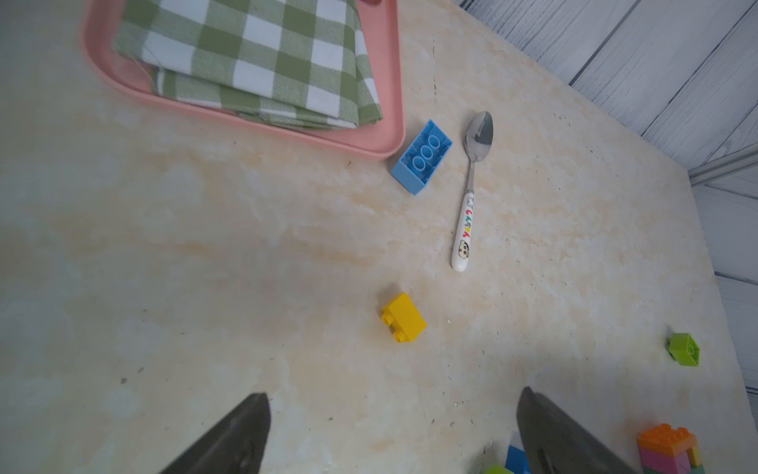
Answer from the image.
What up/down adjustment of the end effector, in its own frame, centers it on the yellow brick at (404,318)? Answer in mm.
49 mm down
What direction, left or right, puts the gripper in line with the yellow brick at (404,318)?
right
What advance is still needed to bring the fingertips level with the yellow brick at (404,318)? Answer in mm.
approximately 100 mm
